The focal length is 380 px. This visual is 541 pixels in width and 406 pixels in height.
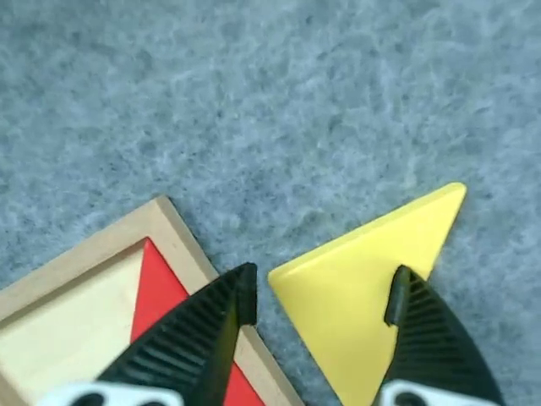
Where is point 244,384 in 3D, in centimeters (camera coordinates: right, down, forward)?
(-1.3, 6.6, 14.0)

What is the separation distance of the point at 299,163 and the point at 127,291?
8.0cm

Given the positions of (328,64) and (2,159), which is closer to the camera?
(328,64)

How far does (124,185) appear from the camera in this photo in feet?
0.43

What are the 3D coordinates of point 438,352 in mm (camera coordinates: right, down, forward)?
(35, 33, 85)

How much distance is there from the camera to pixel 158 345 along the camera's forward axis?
8.6 cm

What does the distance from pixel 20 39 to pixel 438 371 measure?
152 millimetres

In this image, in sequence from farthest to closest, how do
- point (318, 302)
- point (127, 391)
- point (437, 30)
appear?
point (318, 302)
point (437, 30)
point (127, 391)

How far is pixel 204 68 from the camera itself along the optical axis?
117 mm

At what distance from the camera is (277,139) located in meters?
0.12

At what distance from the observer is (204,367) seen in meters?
0.08

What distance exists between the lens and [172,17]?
0.376ft

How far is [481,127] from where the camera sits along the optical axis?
0.11 meters

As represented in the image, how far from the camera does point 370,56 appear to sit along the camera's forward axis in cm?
11.0

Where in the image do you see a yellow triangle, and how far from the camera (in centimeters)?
(363,270), 12.0 centimeters

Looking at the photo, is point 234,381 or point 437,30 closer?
point 437,30

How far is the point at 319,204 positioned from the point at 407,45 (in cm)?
5.3
